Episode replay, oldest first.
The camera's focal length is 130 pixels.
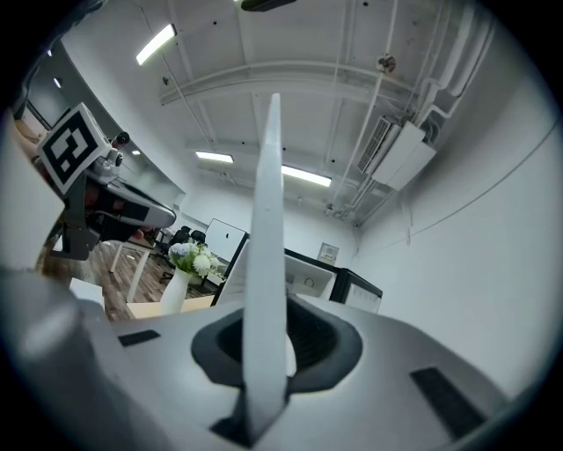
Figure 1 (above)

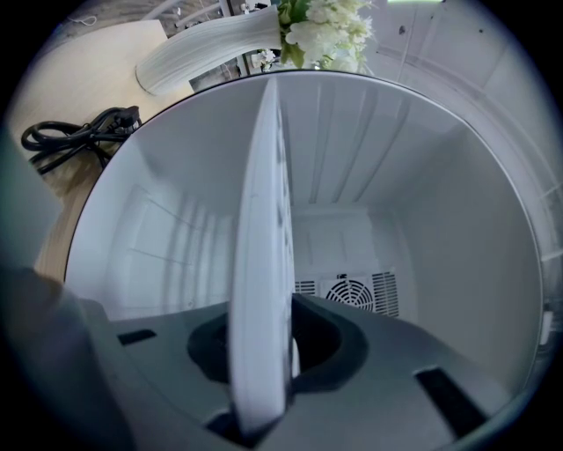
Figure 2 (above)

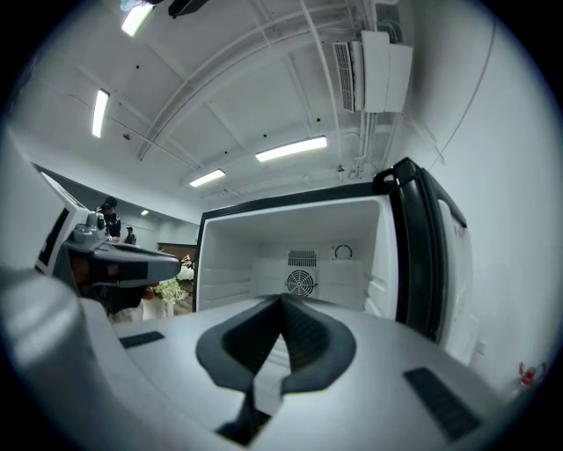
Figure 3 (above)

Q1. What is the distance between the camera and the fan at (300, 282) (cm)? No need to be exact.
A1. 37

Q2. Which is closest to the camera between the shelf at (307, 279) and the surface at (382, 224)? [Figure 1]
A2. shelf at (307, 279)

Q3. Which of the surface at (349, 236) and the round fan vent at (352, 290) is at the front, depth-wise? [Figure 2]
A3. round fan vent at (352, 290)

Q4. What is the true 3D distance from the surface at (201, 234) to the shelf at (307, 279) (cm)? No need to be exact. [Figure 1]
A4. 270

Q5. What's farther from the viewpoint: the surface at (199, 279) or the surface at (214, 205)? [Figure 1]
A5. surface at (214, 205)

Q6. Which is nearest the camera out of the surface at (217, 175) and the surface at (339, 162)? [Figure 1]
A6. surface at (339, 162)

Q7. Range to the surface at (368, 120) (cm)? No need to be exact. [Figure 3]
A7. 149

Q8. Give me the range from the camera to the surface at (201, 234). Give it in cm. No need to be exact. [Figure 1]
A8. 258

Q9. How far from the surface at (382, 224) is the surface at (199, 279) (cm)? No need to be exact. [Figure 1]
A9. 433

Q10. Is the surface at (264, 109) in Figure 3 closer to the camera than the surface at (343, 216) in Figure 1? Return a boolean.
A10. True

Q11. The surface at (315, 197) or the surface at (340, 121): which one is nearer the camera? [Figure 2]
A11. surface at (340, 121)

